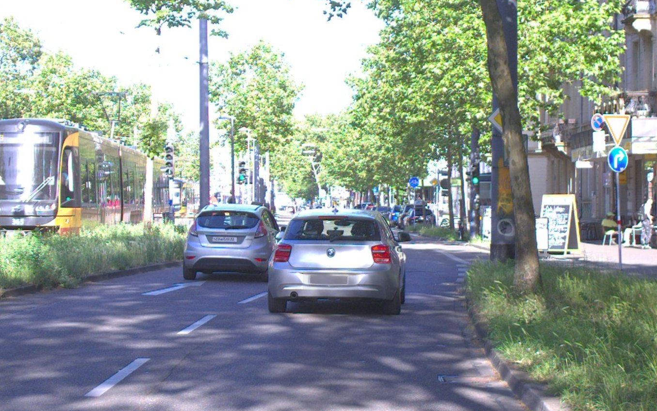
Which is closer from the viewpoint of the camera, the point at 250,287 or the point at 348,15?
the point at 348,15

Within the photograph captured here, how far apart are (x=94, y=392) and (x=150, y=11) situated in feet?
94.0

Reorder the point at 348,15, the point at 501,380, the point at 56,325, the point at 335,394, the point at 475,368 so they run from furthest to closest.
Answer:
the point at 348,15 → the point at 56,325 → the point at 475,368 → the point at 501,380 → the point at 335,394

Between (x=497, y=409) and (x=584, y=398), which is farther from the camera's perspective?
(x=497, y=409)

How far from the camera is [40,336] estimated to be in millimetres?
18231

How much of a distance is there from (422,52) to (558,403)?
48883mm

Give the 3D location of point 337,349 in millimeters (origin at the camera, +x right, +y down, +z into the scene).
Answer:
(93, 1480, 17264)

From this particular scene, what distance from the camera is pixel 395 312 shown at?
2267cm

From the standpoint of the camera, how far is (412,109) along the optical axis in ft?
189

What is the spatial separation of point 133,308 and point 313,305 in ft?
9.13

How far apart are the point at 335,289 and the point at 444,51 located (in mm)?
36516

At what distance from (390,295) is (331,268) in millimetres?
838

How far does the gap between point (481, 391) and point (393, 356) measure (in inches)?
110

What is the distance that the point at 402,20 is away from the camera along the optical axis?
204ft

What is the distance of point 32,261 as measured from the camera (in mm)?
25801

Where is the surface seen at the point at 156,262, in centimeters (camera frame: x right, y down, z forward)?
(-353, 116, 3395)

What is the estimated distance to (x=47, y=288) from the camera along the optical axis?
25447 mm

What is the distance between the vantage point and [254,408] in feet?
40.5

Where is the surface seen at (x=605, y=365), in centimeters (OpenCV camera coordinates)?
(214, 123, 1292)

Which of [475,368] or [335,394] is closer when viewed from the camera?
[335,394]

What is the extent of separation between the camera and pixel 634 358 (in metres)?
13.0

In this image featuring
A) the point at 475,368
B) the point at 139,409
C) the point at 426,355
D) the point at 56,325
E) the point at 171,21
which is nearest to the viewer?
the point at 139,409

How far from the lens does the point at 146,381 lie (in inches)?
555
